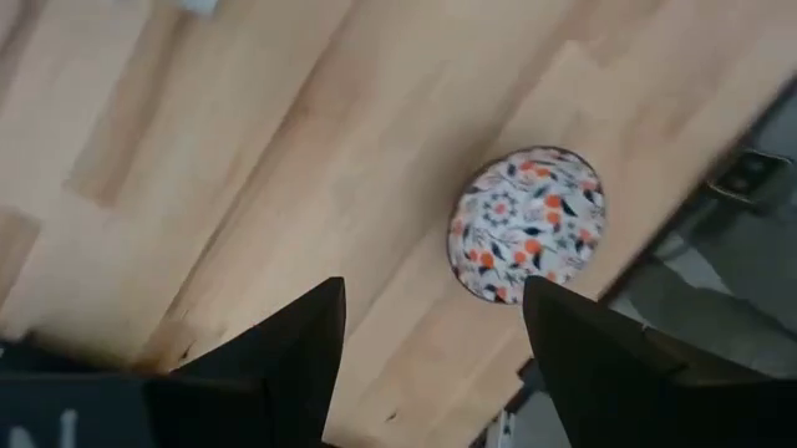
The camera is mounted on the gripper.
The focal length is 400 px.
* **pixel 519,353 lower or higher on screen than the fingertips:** Lower.
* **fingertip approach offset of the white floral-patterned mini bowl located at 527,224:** 216 millimetres.
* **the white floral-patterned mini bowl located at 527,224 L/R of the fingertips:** Right.
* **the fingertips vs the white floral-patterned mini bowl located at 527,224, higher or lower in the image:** Lower.
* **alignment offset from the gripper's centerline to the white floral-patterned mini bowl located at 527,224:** Right by 92 millimetres, then down by 55 millimetres.
